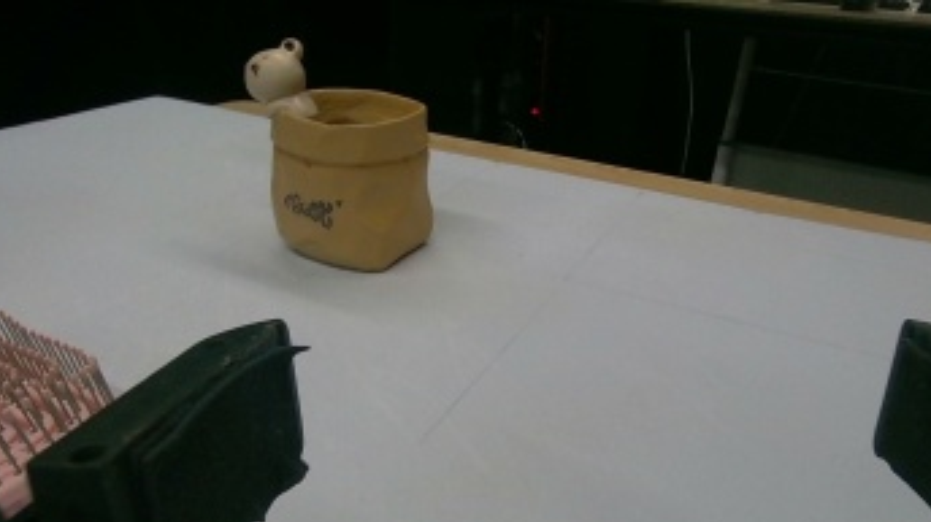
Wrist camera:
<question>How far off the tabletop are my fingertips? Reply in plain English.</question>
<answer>I'd estimate 0.084 metres.</answer>
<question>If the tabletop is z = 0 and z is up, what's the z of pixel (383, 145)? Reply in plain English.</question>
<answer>It's 0.065 metres up.</answer>
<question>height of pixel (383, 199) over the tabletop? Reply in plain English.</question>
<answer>Its height is 0.038 metres.</answer>
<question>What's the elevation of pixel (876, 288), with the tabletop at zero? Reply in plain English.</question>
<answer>Its height is 0.000 metres.</answer>
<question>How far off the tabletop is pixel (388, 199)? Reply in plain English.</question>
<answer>It's 0.038 metres up.</answer>
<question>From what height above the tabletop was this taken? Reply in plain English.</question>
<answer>It's 0.152 metres up.</answer>
